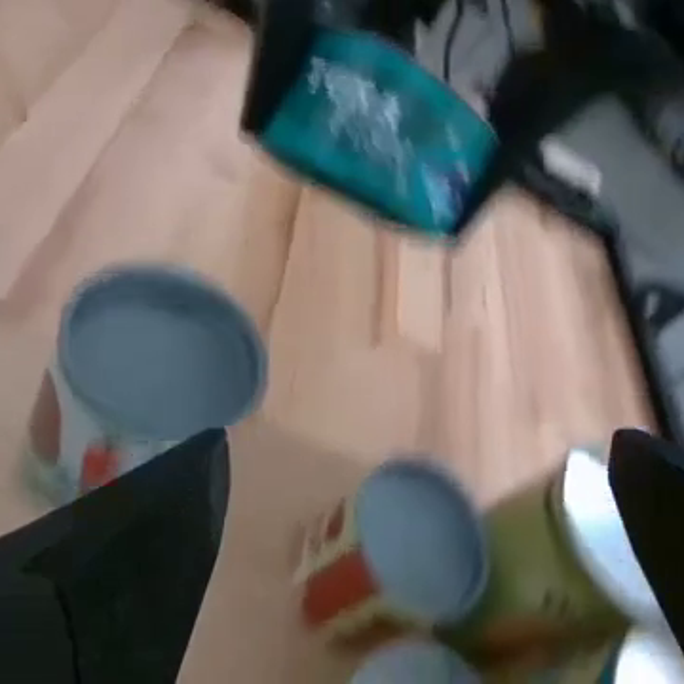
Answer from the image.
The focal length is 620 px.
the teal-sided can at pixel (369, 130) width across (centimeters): 3.5
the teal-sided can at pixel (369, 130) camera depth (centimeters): 14.8
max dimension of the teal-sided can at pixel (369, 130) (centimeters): 5.4
